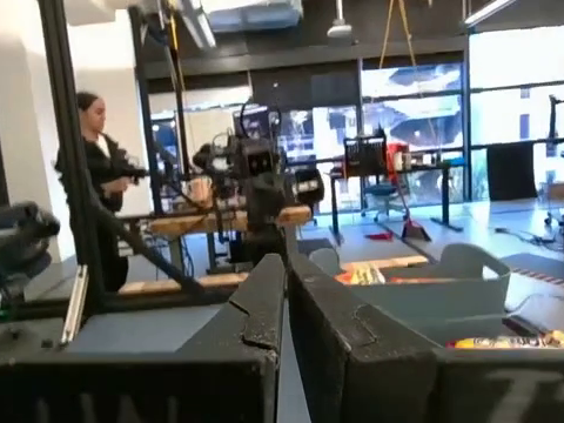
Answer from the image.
Measured from the camera, pixel 518,92 sits behind pixel 209,338 by 4.20m.
Between pixel 447,22 and pixel 562,267, the distance is 2.73m.
Measured in 3D, the distance from pixel 209,338 to pixel 518,92 is 5.08m.
Relative to the camera, pixel 73,106 sits at a depth of 0.70m.
Pixel 73,106 and pixel 346,64 sit about 3.84m from each other.
Pixel 346,64 sits 4.12m from the camera.
By my estimate, pixel 64,307 is 0.75m from the camera.
